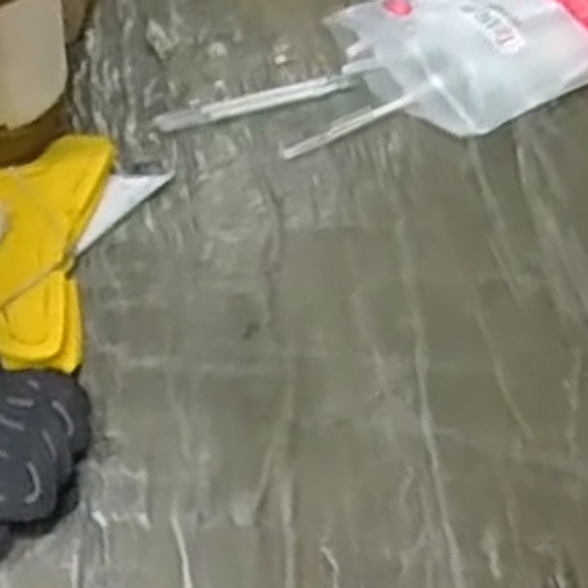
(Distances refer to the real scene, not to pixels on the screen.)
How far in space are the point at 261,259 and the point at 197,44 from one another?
152mm

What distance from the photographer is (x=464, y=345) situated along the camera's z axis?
1.777 ft

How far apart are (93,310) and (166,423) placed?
0.219 ft

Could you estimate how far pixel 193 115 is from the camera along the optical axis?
0.61 meters

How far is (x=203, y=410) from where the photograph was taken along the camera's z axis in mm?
512

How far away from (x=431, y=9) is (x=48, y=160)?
0.772 ft

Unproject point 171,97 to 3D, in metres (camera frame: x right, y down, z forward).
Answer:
(-0.066, -0.105, 0.621)

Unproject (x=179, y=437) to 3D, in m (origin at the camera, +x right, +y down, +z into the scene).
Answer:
(-0.049, 0.061, 0.503)

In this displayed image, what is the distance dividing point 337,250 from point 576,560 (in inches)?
7.12

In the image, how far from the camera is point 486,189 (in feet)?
1.97

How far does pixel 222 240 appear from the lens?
1.868ft

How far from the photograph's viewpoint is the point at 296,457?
504 millimetres

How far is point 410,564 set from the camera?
47.9cm

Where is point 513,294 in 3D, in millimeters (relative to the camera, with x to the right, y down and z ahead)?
(103, 0, 561)

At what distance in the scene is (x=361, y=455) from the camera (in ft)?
1.66

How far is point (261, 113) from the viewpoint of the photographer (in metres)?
0.61

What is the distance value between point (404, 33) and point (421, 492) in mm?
262

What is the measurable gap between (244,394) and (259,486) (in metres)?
0.05
